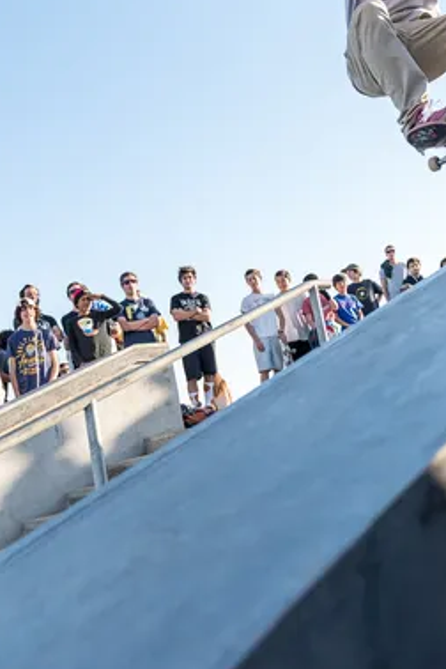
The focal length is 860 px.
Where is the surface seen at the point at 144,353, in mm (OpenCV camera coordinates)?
(-592, 137, 6540)

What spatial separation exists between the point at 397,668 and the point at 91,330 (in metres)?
6.56

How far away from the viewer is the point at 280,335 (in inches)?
301

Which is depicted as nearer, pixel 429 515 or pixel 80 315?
pixel 429 515

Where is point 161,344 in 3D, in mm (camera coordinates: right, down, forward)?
(-481, 74, 6846)

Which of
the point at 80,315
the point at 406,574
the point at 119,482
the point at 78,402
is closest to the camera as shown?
the point at 406,574

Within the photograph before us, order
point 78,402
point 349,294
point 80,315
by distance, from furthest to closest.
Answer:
point 349,294
point 80,315
point 78,402

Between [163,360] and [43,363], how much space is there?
7.29ft

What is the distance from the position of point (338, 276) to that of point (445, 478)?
25.5ft

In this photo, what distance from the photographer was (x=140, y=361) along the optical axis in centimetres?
651

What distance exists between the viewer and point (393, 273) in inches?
376

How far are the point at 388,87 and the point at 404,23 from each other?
15.4 inches

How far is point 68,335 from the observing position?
7.01m

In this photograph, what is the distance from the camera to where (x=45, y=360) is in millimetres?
6680

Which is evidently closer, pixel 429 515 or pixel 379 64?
pixel 429 515

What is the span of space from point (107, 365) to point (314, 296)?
155 cm

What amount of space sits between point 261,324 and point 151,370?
3245mm

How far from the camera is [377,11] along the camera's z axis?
471 cm

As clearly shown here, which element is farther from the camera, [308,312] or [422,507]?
[308,312]

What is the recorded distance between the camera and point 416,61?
5.06m

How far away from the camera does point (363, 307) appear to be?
29.8 ft

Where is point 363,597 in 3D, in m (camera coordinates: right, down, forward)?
(0.09, 0.17, 0.56)

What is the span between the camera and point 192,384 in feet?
24.7
